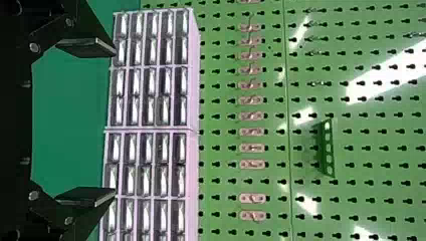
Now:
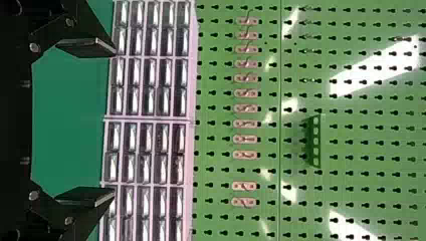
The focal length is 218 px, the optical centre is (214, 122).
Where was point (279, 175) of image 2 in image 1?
[290, 185]
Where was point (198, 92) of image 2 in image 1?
[201, 101]
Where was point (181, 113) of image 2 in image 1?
[181, 122]
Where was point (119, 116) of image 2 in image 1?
[119, 127]
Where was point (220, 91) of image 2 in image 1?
[224, 99]
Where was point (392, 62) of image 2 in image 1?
[409, 60]
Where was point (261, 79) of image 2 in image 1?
[266, 85]
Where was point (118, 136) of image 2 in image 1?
[118, 147]
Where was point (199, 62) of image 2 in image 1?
[201, 71]
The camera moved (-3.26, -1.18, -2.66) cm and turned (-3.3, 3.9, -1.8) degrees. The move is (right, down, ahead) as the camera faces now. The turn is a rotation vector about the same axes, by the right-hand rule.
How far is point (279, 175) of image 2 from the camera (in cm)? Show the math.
In image 1: (290, 185)
Lens distortion: small
Without the rotation = (290, 185) rotated by (3.3, -3.9, 1.8) degrees = (271, 172)
Shift in x = 271 − 279 = -8 px, too small to triangulate
Depth by eye ≈ 68.9 cm
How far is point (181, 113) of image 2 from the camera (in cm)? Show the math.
In image 1: (181, 122)
Lens distortion: small
Without the rotation = (181, 122) rotated by (3.3, -3.9, 1.8) degrees = (166, 108)
Shift in x = 166 − 181 = -15 px
Pixels from centre = 166 − 214 = -48 px
Depth = (focal length × move right − pixels from centre × move ahead) ÷ shift = (218 × (-3.26) − (-48) × (-2.66)) ÷ (-15) = (-710.68 − 127.68) ÷ (-15) = -838.36 ÷ (-15) = 55.9 cm
